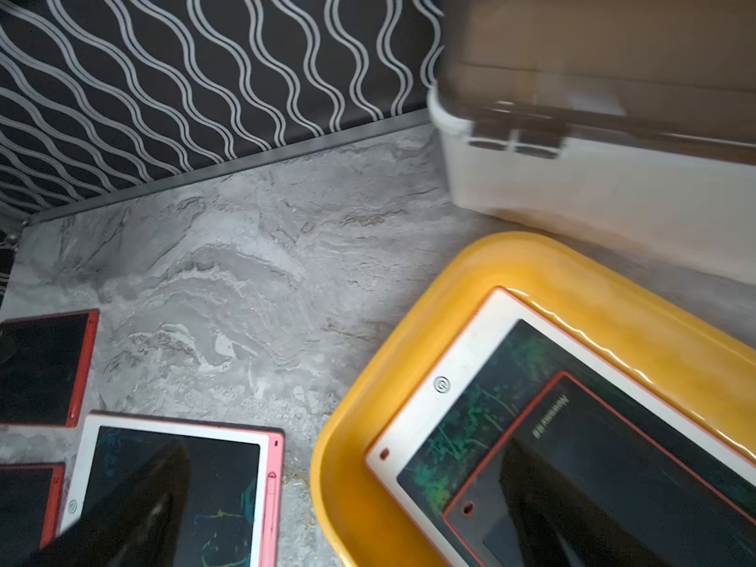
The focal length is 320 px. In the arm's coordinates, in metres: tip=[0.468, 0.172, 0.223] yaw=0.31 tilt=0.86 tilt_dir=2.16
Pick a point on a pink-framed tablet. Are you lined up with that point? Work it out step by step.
Pink-framed tablet: at (230, 522)
Where the gripper would land if lowered vertically: (421, 423)
Error right in the picture ≈ -0.190 m
Error up in the picture ≈ -0.087 m
Picture right, in the arm's axes = (cos(yaw), sin(yaw)) = (cos(0.31), sin(0.31)) = (0.952, 0.305)
Picture up, in the arm's axes = (-sin(yaw), cos(yaw)) = (-0.305, 0.952)
Move = error right × picture right + error up × picture up = -0.190 × (0.952, 0.305) + (-0.087) × (-0.305, 0.952) = (-0.154, -0.141) m
Target = tip + move = (0.468, 0.172) + (-0.154, -0.141) = (0.314, 0.031) m
Distance to move = √((-0.154)² + (-0.141)²) = 0.209 m
Lined up (within 0.02 m)? 0.209 ≥ 0.02, so no
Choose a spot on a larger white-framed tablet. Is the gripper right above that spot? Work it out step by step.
Larger white-framed tablet: at (504, 312)
Where the gripper would land if lowered vertically: (421, 423)
Error right in the picture ≈ 0.078 m
Error up in the picture ≈ 0.086 m
Picture right, in the arm's axes = (cos(yaw), sin(yaw)) = (cos(0.31), sin(0.31)) = (0.952, 0.305)
Picture up, in the arm's axes = (-sin(yaw), cos(yaw)) = (-0.305, 0.952)
Move = error right × picture right + error up × picture up = 0.078 × (0.952, 0.305) + 0.086 × (-0.305, 0.952) = (0.048, 0.106) m
Target = tip + move = (0.468, 0.172) + (0.048, 0.106) = (0.516, 0.278) m
Distance to move = √(0.048² + 0.106²) = 0.116 m
Lined up (within 0.02 m)? 0.116 ≥ 0.02, so no
